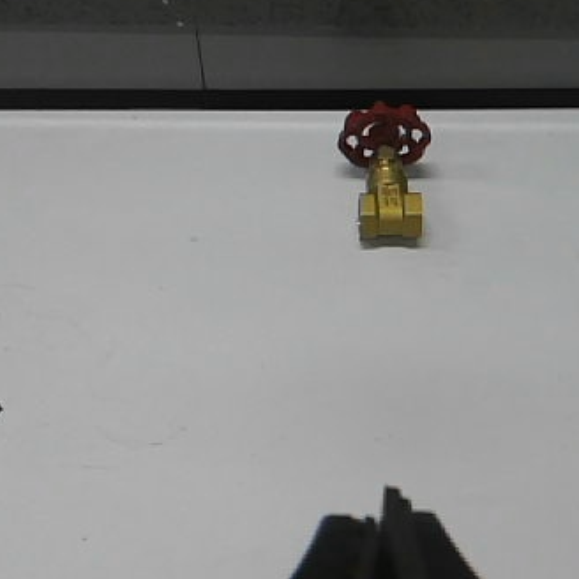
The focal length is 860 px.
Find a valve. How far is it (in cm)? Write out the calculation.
Position in the image: (383, 138)
Endpoints: (384, 105), (384, 235)
Apparent span = 235 − 105 = 130 px
Real span ≈ 7.2 cm
Depth = focal length × real span / apparent span = 860 × 7.2 / 130 = 47.6 cm
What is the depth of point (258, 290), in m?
0.446
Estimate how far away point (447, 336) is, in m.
0.429
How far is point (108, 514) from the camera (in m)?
0.363
